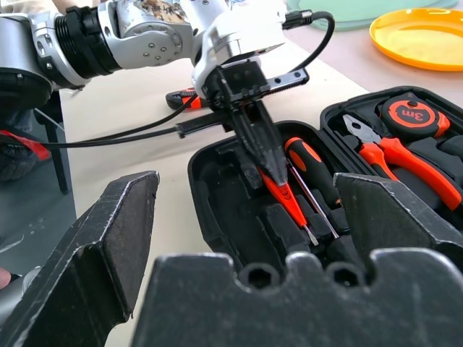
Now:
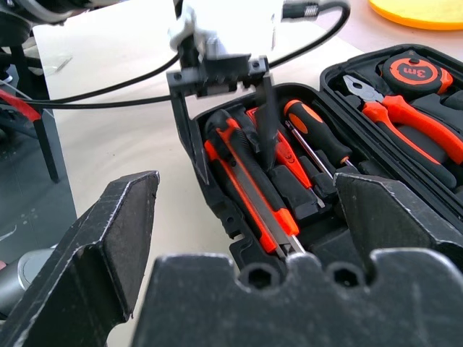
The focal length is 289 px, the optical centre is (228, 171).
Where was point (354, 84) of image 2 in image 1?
[353, 124]
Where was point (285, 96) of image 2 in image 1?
[286, 133]
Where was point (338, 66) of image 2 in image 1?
[338, 106]
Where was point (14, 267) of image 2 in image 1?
[19, 284]
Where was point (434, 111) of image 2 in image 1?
[429, 156]
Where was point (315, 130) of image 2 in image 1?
[313, 168]
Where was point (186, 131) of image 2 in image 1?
moved
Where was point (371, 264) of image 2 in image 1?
on the gripper
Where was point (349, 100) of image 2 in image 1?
[347, 140]
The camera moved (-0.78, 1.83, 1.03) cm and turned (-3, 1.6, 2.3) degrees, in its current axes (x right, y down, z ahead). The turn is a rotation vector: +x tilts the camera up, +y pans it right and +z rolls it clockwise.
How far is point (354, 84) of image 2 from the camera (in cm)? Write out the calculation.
Match in image 1: (353, 124)
Lens distortion: small
With the camera's turn undone = (353, 124) rotated by (3, -1.6, -2.3) degrees = (342, 104)
Parallax in y = 104 - 84 = 20 px
Pixels from centre = 104 - 171 = -67 px
Depth = (focal length · move down - pixels from centre · move ahead) / parallax = (289 · 1.83 - (-67) · 1.03) / 20 = (528.87 - (-69.01)) / 20 = 597.88 / 20 = 29.9 cm
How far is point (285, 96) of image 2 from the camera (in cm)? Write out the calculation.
Match in image 1: (286, 133)
Lens distortion: small
With the camera's turn undone = (286, 133) rotated by (3, -1.6, -2.3) degrees = (276, 116)
Parallax in y = 116 - 96 = 20 px
Pixels from centre = 116 - 171 = -55 px
Depth = (focal length · move down - pixels from centre · move ahead) / parallax = (289 · 1.83 - (-55) · 1.03) / 20 = (528.87 - (-56.65)) / 20 = 585.52 / 20 = 29.3 cm
